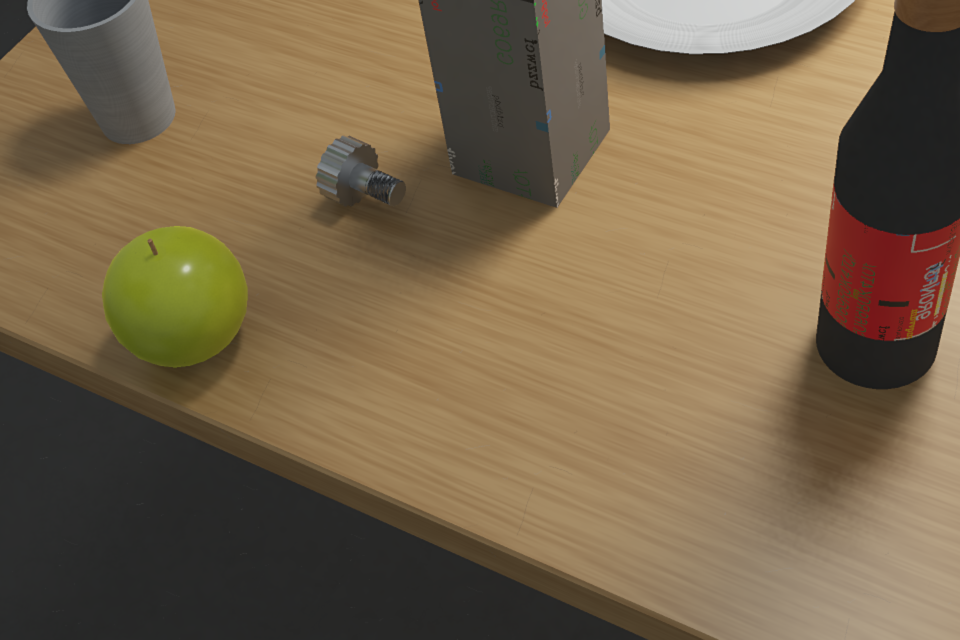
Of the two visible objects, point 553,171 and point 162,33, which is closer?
point 553,171

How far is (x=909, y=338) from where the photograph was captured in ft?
2.120

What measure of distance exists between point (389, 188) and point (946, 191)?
31.8cm

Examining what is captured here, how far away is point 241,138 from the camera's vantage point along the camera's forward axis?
0.849 metres

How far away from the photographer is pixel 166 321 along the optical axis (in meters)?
0.692

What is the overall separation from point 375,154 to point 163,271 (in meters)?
0.160

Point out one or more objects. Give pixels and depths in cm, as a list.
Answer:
- bolt (355,174): 78.0 cm

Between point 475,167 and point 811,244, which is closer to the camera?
point 811,244

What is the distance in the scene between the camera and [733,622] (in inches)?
24.06

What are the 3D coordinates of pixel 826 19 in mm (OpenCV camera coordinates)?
(208, -180, 822)

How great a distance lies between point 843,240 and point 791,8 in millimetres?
282

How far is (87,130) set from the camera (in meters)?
0.871

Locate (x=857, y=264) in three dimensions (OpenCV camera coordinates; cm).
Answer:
(17.0, -2.5, 61.7)

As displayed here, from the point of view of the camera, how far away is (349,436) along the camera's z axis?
0.699 meters

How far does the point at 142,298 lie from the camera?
0.691 meters

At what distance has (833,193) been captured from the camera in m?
0.613

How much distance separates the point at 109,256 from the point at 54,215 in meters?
0.055

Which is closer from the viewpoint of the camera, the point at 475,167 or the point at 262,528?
the point at 475,167
